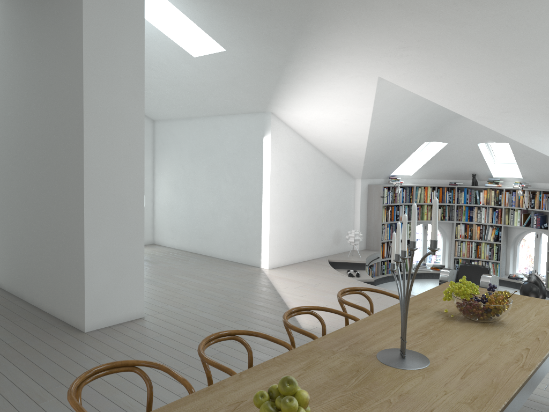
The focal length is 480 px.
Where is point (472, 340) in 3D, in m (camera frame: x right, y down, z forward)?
(1.13, 0.85, 2.71)

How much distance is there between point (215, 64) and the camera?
6761 millimetres

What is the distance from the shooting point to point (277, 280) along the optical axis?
724 cm

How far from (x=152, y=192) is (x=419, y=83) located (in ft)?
20.7

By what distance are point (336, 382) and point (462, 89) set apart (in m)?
4.40

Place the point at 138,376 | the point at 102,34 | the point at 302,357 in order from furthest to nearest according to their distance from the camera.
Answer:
the point at 102,34 → the point at 138,376 → the point at 302,357

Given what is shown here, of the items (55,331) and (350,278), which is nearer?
(55,331)

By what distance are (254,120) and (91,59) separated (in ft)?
11.8

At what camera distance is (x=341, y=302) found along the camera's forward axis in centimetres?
386

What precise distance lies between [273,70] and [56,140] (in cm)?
290

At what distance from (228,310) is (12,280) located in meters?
2.94

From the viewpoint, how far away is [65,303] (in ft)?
17.0

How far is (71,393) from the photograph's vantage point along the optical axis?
2190mm

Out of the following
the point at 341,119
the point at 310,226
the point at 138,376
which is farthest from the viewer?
the point at 310,226

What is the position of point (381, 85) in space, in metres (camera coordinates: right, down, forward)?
(1.38, -1.36, 6.08)

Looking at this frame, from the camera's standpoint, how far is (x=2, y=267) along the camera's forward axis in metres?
6.46

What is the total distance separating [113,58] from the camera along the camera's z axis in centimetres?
499

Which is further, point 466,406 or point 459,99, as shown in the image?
point 459,99

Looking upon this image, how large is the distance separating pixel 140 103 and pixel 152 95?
355 centimetres

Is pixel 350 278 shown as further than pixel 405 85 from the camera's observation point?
Yes

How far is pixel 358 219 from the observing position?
9.79m

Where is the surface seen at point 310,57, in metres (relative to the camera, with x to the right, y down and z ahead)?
(0.45, -1.66, 5.85)

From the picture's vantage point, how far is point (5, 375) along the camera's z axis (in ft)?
12.8
